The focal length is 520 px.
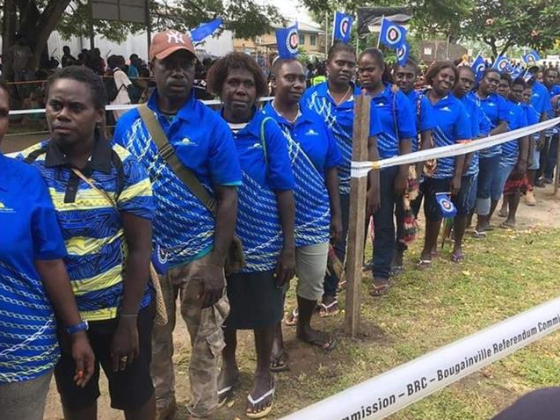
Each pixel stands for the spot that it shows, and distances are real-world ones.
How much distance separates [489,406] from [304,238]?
1.37 meters

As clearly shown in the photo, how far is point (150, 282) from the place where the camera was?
202 centimetres

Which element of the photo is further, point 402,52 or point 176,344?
point 402,52

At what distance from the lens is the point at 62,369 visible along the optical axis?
1860 millimetres

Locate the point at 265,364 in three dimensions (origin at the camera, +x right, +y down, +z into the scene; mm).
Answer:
(-75, 829, 2828)

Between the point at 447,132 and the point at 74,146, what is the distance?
3729mm

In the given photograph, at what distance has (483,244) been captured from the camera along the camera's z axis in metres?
5.75

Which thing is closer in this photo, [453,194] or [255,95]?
[255,95]

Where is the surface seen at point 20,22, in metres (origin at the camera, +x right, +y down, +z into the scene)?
(-5.88, -4.26, 12.08)

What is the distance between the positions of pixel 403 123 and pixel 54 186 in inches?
117

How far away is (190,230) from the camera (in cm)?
224

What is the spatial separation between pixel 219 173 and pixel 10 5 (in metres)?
11.9

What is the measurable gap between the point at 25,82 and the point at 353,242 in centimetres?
914

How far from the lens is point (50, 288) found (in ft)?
5.33

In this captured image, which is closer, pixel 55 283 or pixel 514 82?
pixel 55 283

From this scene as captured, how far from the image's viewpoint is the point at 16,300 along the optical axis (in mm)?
1551

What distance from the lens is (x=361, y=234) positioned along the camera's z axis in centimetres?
338

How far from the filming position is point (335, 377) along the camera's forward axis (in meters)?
3.15

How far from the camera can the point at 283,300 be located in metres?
2.79

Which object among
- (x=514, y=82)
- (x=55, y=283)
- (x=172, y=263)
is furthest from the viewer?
(x=514, y=82)

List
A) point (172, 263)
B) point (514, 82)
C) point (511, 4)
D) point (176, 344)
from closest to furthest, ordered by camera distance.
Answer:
point (172, 263), point (176, 344), point (514, 82), point (511, 4)

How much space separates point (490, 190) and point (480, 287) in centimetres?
168

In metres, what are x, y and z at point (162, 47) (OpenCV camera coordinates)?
(-0.47, -0.65, 2.11)
